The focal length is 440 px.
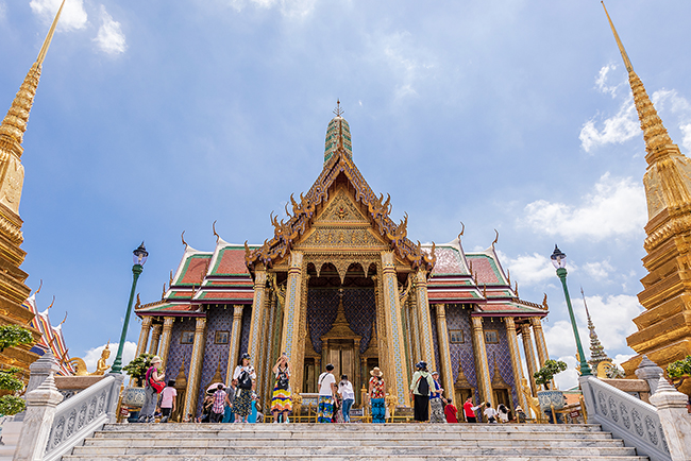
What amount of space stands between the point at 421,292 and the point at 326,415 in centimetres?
580

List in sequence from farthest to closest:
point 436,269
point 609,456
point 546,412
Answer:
1. point 436,269
2. point 546,412
3. point 609,456

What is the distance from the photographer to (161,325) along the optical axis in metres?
18.5

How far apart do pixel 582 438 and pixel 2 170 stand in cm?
1975

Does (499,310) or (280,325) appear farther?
(499,310)

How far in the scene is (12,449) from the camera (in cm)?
585

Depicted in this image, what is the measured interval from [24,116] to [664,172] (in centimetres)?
2574

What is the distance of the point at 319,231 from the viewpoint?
44.8 feet

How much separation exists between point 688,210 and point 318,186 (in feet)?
41.1

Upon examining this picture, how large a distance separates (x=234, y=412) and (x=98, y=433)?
3173 millimetres

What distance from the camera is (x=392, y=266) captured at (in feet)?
42.8

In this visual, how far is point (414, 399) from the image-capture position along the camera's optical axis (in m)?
10.6

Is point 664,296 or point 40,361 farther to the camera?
point 664,296

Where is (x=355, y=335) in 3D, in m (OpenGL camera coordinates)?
(0.37, -3.87, -15.81)

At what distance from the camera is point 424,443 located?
668 cm

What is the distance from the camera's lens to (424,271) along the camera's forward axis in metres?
13.9

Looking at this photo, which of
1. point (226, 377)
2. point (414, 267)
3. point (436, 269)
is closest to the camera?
point (414, 267)

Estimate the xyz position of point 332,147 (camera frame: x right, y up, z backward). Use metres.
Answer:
(-0.77, 4.78, -25.66)

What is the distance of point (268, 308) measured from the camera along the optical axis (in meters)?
13.8

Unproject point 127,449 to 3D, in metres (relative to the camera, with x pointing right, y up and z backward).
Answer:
(-3.25, -3.28, -6.38)

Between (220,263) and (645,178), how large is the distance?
1837 centimetres

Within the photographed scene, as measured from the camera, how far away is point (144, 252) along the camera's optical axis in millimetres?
10256

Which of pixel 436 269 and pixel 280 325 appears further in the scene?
pixel 436 269
